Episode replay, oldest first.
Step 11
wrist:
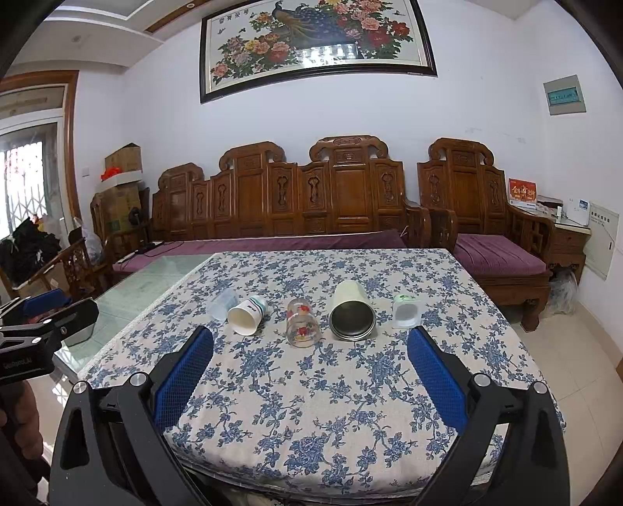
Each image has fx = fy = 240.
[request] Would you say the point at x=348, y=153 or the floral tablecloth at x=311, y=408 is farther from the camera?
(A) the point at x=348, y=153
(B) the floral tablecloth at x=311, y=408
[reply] (A)
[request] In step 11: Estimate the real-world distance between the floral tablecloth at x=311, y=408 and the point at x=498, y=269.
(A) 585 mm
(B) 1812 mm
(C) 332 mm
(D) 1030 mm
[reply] (D)
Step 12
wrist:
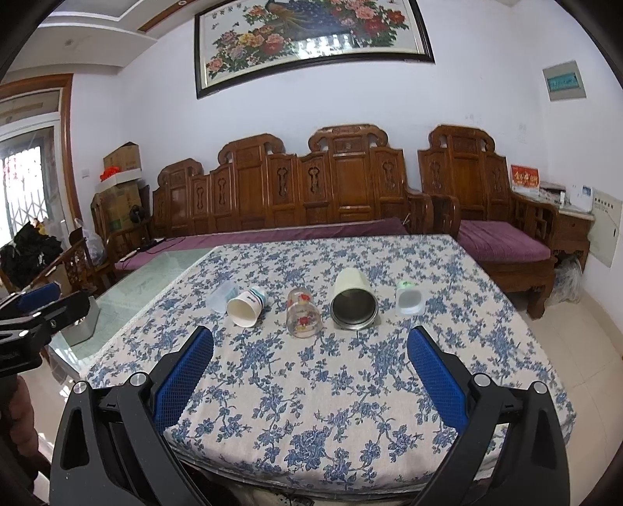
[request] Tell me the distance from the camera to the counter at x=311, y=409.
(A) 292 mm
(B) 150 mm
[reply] (A)
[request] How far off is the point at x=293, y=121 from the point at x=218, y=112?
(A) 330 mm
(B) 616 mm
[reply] (B)
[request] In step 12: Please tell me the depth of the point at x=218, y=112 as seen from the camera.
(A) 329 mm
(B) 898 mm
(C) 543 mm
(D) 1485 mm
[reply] (D)
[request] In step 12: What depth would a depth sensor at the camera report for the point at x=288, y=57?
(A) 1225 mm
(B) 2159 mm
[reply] (A)
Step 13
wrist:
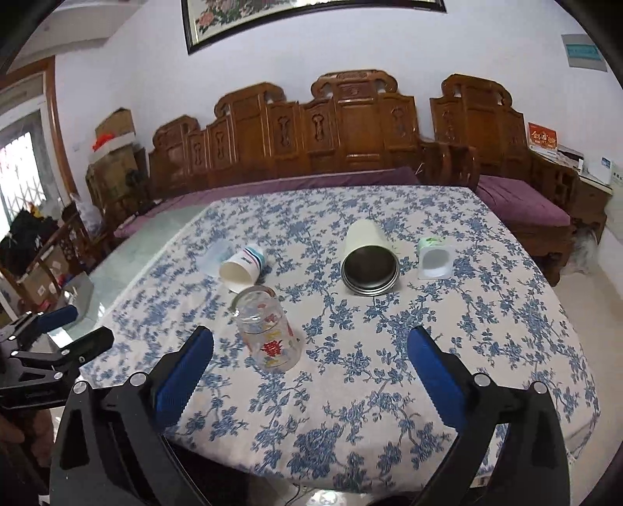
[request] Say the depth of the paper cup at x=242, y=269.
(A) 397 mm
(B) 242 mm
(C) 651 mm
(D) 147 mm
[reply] (A)
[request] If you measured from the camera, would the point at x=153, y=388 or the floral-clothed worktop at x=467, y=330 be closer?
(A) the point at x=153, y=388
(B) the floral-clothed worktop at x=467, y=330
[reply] (A)
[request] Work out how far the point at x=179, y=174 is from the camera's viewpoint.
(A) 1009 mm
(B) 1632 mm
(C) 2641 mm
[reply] (B)
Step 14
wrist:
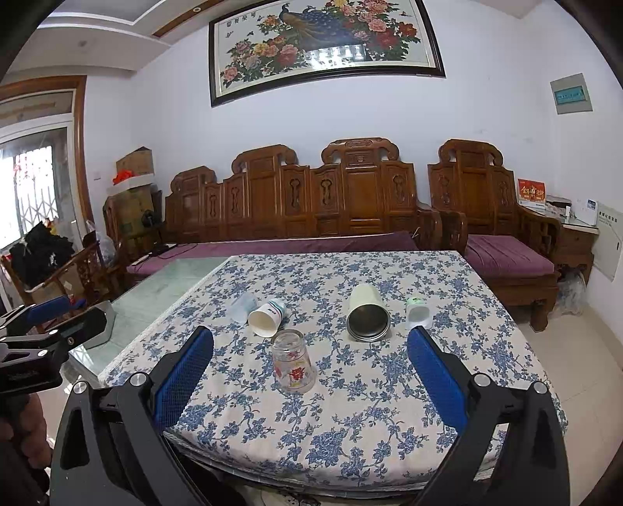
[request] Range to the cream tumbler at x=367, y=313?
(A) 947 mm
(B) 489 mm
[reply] (B)
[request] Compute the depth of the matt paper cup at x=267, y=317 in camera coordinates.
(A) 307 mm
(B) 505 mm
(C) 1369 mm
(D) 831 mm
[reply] (B)
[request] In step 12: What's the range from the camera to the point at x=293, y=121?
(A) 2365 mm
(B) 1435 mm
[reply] (B)
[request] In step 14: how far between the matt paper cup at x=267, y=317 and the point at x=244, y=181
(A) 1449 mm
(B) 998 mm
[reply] (A)
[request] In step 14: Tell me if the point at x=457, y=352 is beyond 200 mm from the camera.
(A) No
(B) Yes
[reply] (B)
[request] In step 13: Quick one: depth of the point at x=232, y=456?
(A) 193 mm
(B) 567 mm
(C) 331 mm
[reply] (A)
